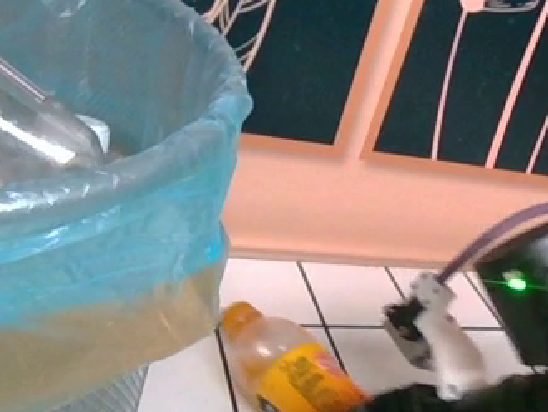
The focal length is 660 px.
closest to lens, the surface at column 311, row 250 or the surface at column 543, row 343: The surface at column 543, row 343.
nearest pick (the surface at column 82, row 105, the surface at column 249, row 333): The surface at column 82, row 105.
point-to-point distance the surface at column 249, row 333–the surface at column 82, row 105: 0.22 m.
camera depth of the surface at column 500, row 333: 0.64 m.
